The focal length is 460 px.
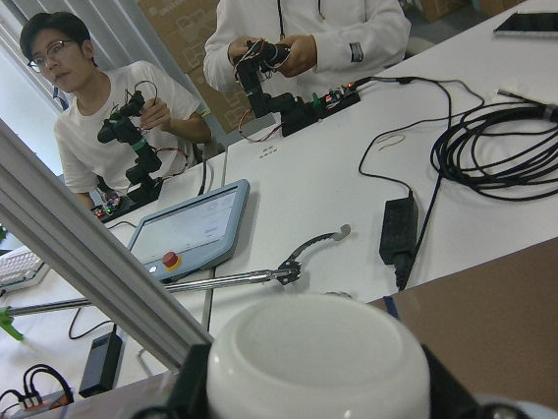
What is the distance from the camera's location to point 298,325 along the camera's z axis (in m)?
0.13

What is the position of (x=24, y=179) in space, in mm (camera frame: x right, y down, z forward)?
(-217, -25, 386)

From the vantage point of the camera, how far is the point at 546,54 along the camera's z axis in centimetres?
83.0

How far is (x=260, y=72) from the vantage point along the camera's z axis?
1087 millimetres

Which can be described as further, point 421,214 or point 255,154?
point 255,154

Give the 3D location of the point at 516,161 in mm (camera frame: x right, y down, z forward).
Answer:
(352, -71, 680)

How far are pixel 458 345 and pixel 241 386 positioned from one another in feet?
1.32

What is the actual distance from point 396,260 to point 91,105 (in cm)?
114.1

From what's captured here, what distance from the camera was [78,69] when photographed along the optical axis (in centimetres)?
133.3

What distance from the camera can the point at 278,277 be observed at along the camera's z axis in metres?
0.72

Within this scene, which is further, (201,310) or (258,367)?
(201,310)

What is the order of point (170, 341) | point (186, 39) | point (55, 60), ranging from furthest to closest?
point (186, 39)
point (55, 60)
point (170, 341)

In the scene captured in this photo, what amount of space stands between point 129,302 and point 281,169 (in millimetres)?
558

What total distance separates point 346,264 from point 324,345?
0.59m

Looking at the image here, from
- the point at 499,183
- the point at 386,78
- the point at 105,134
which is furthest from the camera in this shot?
the point at 105,134

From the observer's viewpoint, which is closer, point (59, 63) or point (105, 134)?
point (105, 134)

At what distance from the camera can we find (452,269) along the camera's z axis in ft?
1.99

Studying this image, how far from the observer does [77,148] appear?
1457 mm

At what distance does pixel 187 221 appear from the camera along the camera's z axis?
951 mm

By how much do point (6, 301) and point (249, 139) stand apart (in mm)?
731

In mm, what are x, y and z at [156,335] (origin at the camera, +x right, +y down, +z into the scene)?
(-138, 143, 518)

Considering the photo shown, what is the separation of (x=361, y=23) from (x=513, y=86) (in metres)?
0.61

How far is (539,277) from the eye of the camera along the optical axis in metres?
0.46
